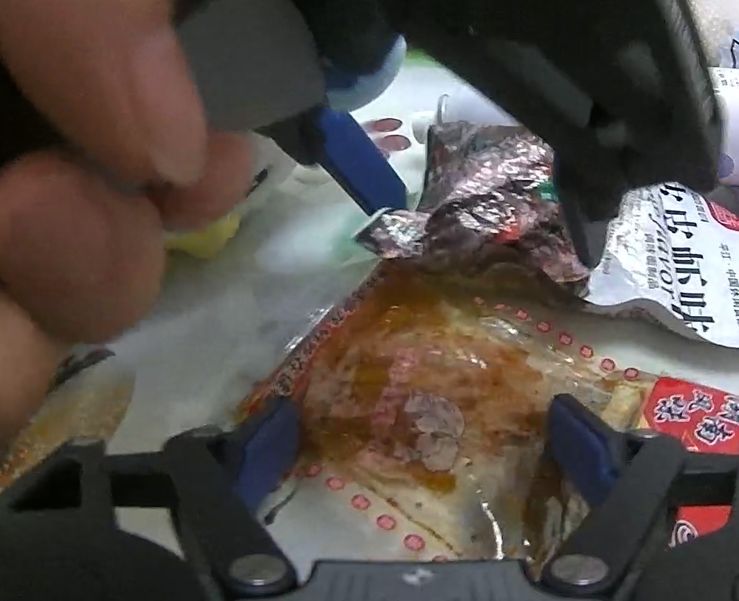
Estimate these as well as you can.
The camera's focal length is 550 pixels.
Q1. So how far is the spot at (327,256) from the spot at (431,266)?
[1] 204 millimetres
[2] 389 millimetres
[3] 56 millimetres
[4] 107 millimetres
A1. 3

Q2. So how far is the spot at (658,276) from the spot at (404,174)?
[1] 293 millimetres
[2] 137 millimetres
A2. 2

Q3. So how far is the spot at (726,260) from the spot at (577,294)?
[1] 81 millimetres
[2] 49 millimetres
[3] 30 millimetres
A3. 1

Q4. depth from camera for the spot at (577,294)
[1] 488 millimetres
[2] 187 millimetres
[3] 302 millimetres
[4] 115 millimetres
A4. 2

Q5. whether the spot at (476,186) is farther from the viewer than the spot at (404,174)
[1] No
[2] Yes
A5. 1

